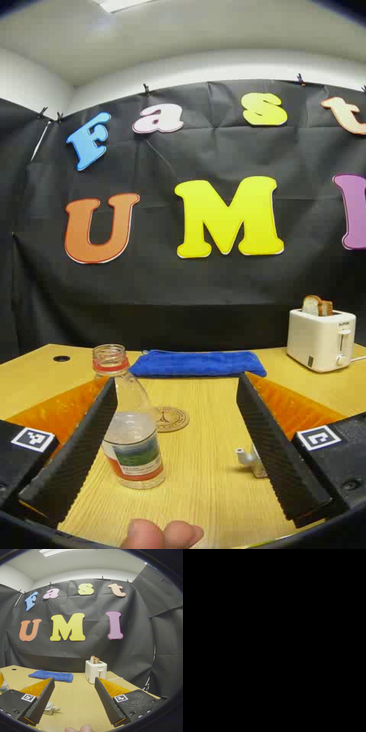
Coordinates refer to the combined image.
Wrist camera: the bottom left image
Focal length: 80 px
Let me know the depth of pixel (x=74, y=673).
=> 26.4 in
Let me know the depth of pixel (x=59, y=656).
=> 26.6 in
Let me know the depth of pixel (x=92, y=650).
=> 27.7 in
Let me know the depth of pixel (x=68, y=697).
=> 11.7 in
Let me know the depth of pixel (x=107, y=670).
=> 29.1 in
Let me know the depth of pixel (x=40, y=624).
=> 28.2 in
